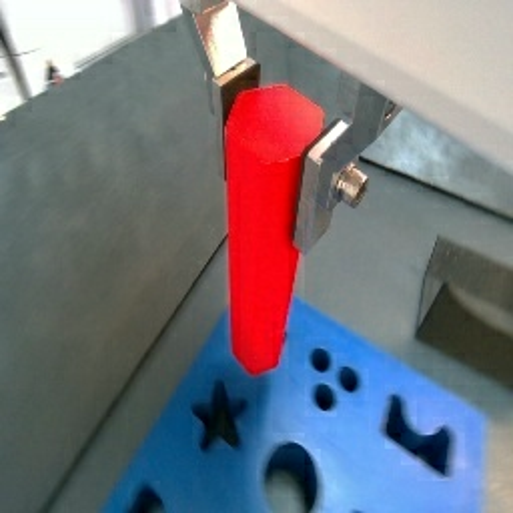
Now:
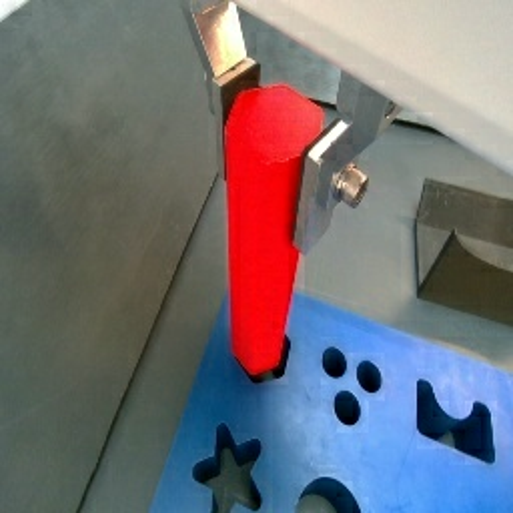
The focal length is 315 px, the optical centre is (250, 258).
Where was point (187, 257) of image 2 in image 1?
[217, 259]
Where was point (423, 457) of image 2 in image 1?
[384, 454]
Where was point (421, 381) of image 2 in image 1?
[397, 396]
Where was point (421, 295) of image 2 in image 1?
[419, 336]
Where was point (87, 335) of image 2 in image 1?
[129, 292]
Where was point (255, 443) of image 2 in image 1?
[243, 400]
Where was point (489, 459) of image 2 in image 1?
[445, 473]
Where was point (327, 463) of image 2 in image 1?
[298, 432]
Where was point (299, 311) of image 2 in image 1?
[298, 313]
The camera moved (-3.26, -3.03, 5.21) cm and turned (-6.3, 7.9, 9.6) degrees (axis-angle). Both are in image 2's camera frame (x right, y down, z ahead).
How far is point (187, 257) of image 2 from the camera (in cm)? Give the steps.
In image 1: (217, 259)
Lens distortion: small
With the camera's turn undone = (217, 259) rotated by (6.3, -7.9, -9.6) degrees = (170, 233)
Shift in y = 233 - 257 = -24 px
Pixels from centre = 233 - 258 = -25 px
Depth = (focal length * move down - pixels from centre * move ahead) / shift = (315 * (-3.03) - (-25) * 5.21) / (-24) = (-954.45 - (-130.25)) / (-24) = -824.2 / (-24) = 34.3 cm
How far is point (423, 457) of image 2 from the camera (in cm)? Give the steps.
In image 1: (384, 454)
Lens distortion: small, but non-square pixels can throw off triangulation
Estimated depth ~ 20.4 cm
